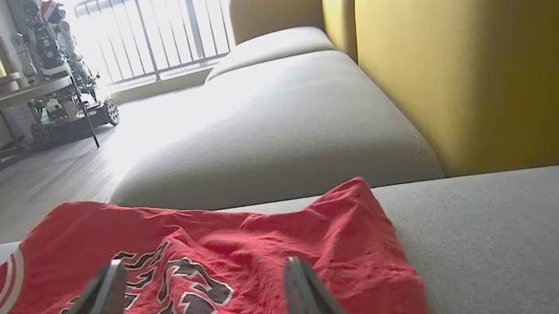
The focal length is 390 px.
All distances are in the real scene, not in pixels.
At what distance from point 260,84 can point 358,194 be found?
800 mm

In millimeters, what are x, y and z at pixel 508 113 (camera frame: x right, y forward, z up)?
(267, 534, 48)

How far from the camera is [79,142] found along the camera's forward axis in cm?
250.6

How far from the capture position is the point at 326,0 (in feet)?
7.082

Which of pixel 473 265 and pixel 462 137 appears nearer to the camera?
pixel 473 265

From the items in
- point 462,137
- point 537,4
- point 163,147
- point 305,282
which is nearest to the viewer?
point 305,282

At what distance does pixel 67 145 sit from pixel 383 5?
2.232 m

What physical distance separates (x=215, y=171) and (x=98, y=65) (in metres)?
3.389

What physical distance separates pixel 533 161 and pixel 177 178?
485 millimetres

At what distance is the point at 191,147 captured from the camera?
746mm

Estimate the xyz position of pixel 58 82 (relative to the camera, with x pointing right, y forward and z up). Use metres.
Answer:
(-1.176, 1.996, 0.412)

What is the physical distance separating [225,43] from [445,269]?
3.455 metres

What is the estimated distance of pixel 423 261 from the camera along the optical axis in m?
0.305

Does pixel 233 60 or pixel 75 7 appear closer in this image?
pixel 233 60

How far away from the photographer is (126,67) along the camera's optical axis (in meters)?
3.568

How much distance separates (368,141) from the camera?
64.9 centimetres

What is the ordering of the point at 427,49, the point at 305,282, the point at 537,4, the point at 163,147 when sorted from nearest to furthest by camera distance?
the point at 305,282 < the point at 537,4 < the point at 427,49 < the point at 163,147

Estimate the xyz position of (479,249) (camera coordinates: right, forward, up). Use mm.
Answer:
(143, 311, -68)

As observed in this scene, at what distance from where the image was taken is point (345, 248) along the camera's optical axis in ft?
0.971

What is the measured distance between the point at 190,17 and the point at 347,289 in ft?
11.544

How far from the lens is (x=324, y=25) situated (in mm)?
2475

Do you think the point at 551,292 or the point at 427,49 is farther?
the point at 427,49

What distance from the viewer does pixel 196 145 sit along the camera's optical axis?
75.7 centimetres
